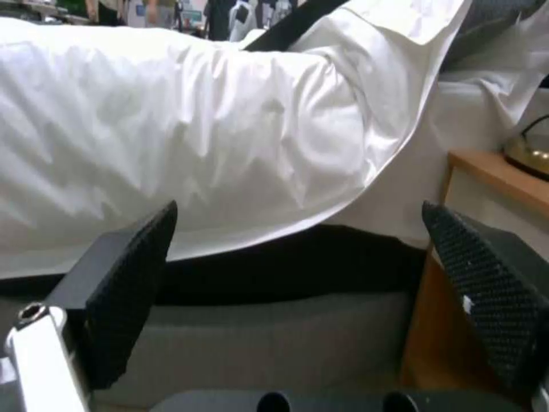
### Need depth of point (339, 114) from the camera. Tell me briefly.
In this image, the depth of point (339, 114) is roughly 40.3 cm.

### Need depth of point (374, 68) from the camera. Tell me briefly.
In this image, the depth of point (374, 68) is roughly 39.8 cm.

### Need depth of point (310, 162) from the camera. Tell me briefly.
In this image, the depth of point (310, 162) is roughly 39.9 cm.

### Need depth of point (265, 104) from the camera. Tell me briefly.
In this image, the depth of point (265, 104) is roughly 39.2 cm.

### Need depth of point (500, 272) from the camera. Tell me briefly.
In this image, the depth of point (500, 272) is roughly 8.1 cm.

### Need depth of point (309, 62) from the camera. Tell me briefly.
In this image, the depth of point (309, 62) is roughly 41.9 cm.

